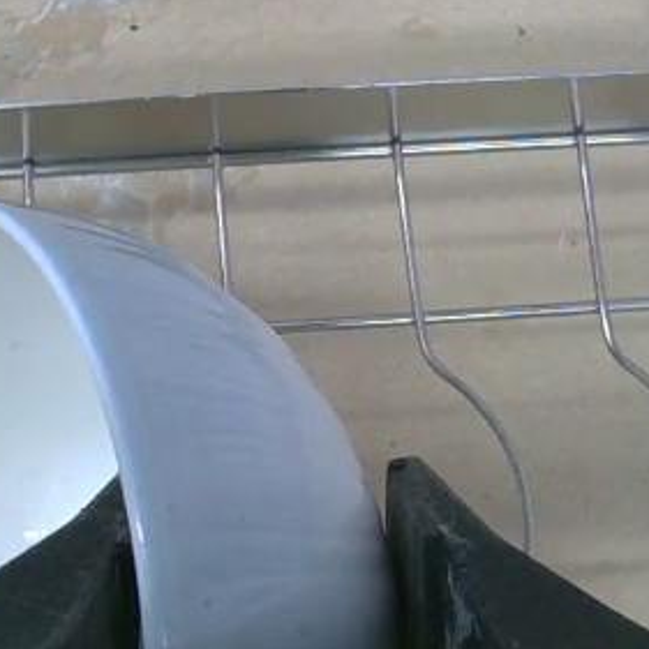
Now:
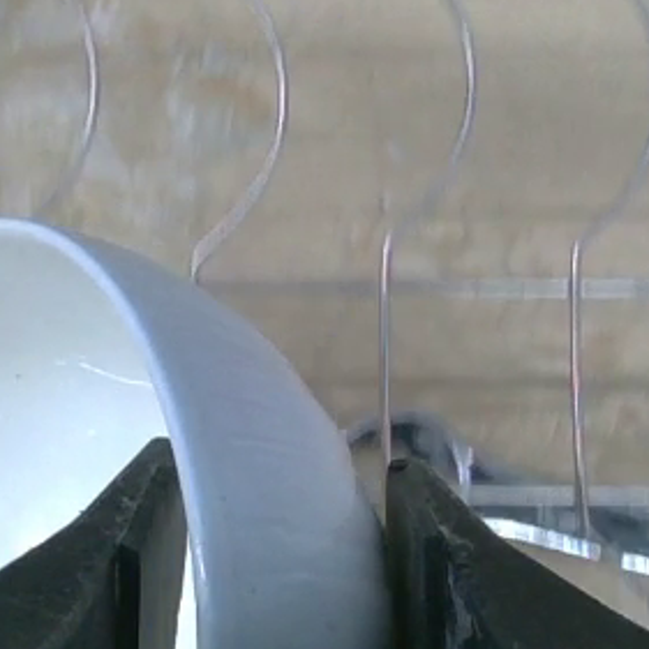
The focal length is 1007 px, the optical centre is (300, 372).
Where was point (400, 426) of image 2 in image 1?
out of view
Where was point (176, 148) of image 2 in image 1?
hidden
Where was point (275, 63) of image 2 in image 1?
hidden
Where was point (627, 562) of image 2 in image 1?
out of view
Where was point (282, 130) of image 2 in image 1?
hidden
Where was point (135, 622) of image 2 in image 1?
on the gripper
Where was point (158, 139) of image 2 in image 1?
hidden
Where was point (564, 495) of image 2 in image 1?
out of view
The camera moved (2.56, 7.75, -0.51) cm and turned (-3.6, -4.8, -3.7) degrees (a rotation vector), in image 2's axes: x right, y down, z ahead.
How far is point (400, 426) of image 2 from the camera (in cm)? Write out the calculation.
Same point in image 1: out of view, so can't triangulate
Depth ≈ 24.5 cm
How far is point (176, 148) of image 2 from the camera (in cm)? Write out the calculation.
Same point in image 1: hidden, so can't triangulate
Depth ≈ 25.2 cm
